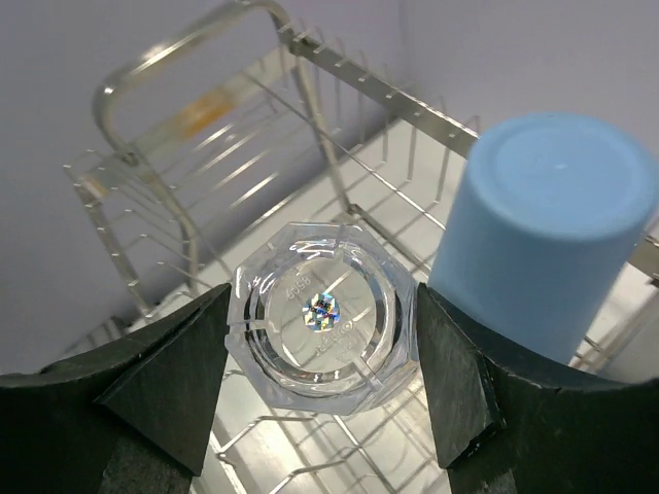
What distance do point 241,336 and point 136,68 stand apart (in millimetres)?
293

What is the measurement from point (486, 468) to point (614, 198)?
0.10 meters

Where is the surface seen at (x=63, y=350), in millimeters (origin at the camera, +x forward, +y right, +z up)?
(683, -469, -180)

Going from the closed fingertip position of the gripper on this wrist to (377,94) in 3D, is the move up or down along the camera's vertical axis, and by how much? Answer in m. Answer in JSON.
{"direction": "up", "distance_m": 0.148}

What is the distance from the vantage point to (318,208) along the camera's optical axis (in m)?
0.75

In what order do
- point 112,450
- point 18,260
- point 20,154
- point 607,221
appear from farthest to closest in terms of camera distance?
1. point 18,260
2. point 20,154
3. point 607,221
4. point 112,450

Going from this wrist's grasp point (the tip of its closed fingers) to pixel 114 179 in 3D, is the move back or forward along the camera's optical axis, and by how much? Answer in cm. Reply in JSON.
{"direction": "forward", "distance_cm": 20.5}

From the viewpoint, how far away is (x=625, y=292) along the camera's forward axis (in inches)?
22.05

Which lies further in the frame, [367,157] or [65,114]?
[367,157]

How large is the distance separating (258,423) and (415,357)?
50.4 centimetres

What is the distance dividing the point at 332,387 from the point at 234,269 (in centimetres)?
61.2

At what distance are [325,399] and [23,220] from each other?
0.56m

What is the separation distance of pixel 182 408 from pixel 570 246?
0.12 metres

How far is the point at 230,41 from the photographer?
1.781 feet

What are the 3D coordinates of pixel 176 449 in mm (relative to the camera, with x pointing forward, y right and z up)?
(95, -38, -48)

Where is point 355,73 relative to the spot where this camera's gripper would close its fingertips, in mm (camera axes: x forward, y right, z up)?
(210, 21, 171)

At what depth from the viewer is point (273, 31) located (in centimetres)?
57.2

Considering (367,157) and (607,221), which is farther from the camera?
(367,157)

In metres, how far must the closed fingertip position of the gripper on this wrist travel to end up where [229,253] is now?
0.61

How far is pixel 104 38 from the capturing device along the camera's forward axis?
17.76 inches

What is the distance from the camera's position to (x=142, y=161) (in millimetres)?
369

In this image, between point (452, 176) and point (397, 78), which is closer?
point (452, 176)

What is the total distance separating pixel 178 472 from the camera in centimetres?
9.6

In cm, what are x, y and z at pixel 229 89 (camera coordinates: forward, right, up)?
(39.0, -10.5, 15.1)

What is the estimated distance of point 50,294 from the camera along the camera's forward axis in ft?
1.98

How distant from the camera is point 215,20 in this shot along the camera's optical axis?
345 millimetres

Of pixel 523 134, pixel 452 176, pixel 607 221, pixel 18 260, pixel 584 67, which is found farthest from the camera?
pixel 452 176
